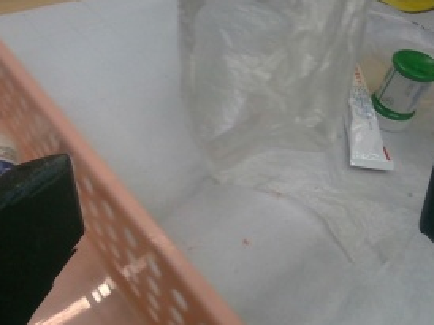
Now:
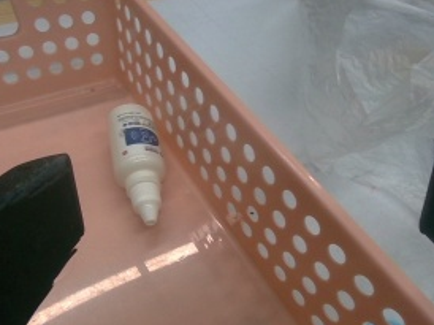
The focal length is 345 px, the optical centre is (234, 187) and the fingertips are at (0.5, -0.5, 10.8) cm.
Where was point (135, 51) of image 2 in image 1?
out of view
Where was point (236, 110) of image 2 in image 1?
[69, 141]
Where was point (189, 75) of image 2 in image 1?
[24, 98]
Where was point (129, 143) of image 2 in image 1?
out of view
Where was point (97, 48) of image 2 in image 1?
out of view
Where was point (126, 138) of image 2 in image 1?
out of view
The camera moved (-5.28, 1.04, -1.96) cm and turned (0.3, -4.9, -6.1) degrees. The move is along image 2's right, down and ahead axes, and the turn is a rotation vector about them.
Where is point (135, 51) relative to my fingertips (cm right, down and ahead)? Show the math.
Same point in image 1: out of view, so can't triangulate
Depth by eye ≈ 22.8 cm
Right of the camera = (x - centre x) · depth / focal length = (135 - 234) · 22.8 / 345 = -6.5 cm
Down from the camera = (y - centre y) · depth / focal length = (51 - 187) · 22.8 / 345 = -9.0 cm
From the fingertips = (right, down, depth) - fingertips = (-6.5, -9.0, 22.8) - (0.5, -0.5, 10.8) = (-7.0, -8.5, 12.0) cm
Between the fingers? no
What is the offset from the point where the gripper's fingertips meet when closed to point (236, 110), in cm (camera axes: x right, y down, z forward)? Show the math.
Same point in image 1: (69, 141)
Lens distortion: small
Corrected for the turn = (69, 141) rotated by (-0.3, 4.9, 6.1) degrees = (109, 129)
Parallax in x = 109 - 236 = -127 px
Pixels from centre = 109 - 234 = -125 px
Depth = (focal length · move right - pixels from centre · move ahead) / parallax = (345 · (-5.28) - (-125) · (-1.96)) / (-127) = (-1821.6 - 245) / (-127) = -2066.6 / (-127) = 16.3 cm
Right of the camera = (x - centre x) · depth / focal length = (236 - 234) · 16.3 / 345 = 0.1 cm
Down from the camera = (y - centre y) · depth / focal length = (110 - 187) · 16.3 / 345 = -3.6 cm
From the fingertips = (right, down, depth) - fingertips = (0.1, -3.6, 16.3) - (0.5, -0.5, 10.8) = (-0.4, -3.1, 5.5) cm
Between the fingers? no
